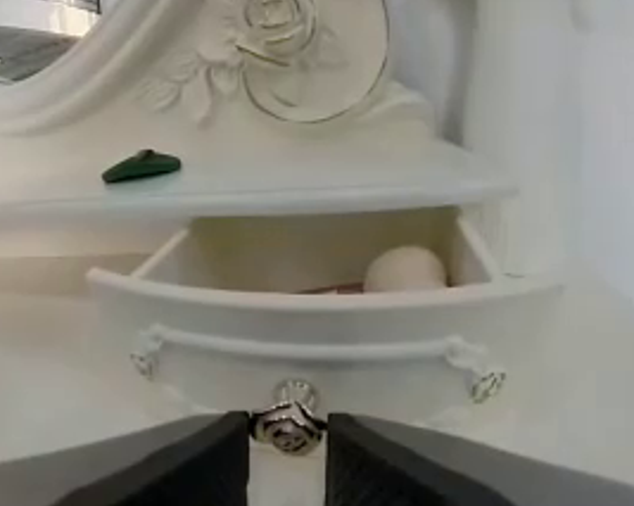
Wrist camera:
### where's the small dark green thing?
It's on the white ledge above the drawer, toward the left.

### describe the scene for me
A white, ornate piece of furniture with a carved rose decoration and silvery, flower-shaped knobs. It has a curved-front drawer and a small ledge above it, with a few small items around. The dark gripper fingers are at the bottom of the view, by one of the knobs.

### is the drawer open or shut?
open

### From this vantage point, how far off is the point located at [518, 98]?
21.6 centimeters

